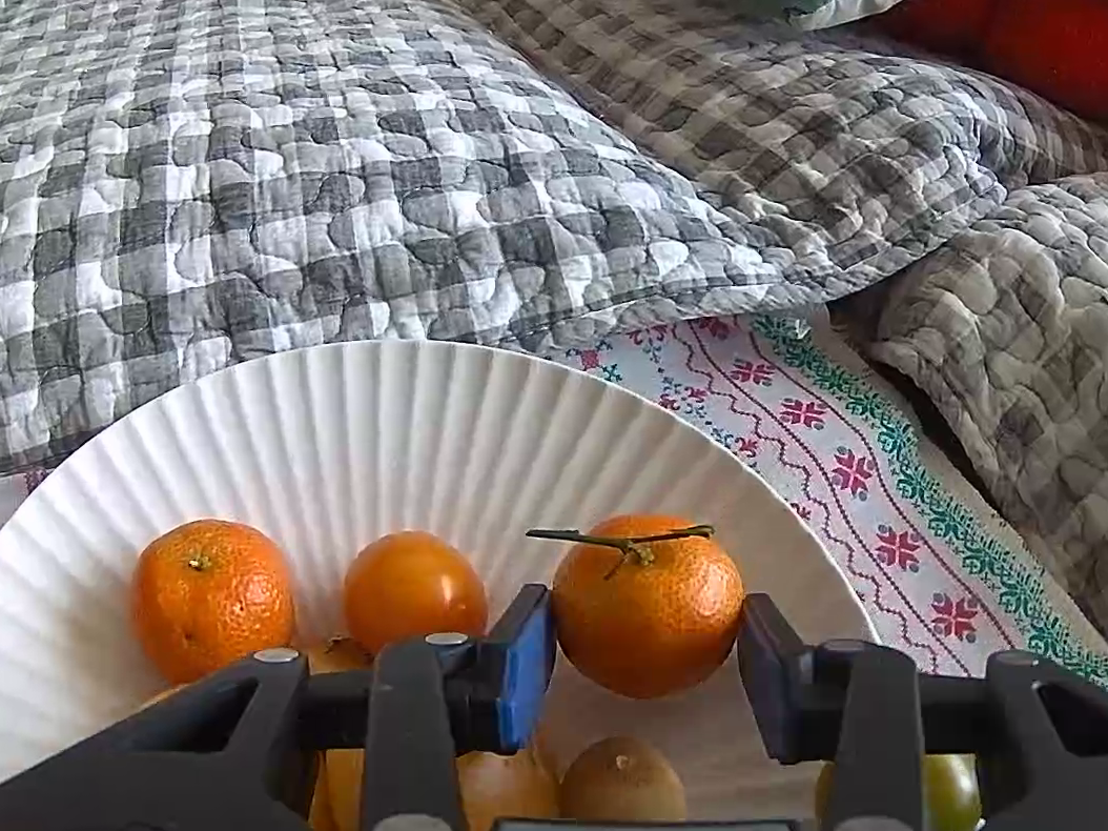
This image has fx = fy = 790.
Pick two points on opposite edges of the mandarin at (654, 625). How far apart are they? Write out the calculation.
Real span ≈ 3.6 cm
Edges: (622, 514), (674, 692)
Span in the image = √((674 − 622)² + (692 − 514)²) = 185 px
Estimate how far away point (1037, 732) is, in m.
0.074
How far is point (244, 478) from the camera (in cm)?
17.6
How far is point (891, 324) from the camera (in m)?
0.277
